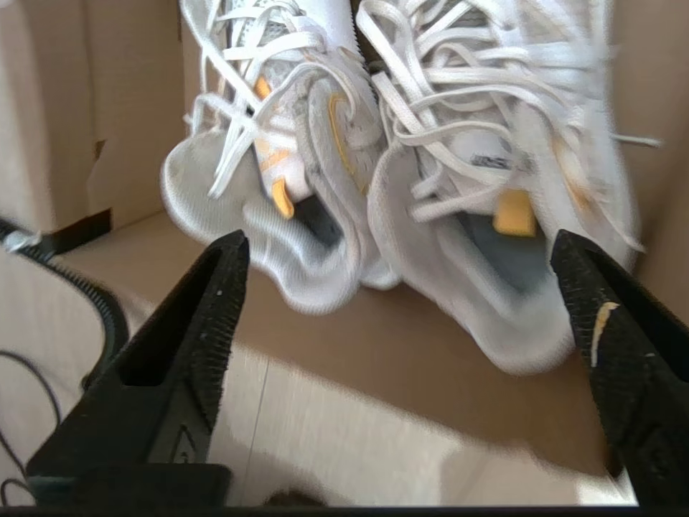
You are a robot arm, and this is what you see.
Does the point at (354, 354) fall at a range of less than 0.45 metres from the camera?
Yep

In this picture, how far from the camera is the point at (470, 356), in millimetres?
240 millimetres

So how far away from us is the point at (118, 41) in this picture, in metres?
0.292 metres

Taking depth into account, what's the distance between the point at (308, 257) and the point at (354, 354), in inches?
2.1 inches

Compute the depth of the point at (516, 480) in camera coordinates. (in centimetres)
33.6 centimetres

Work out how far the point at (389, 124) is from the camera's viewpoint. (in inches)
7.8 inches

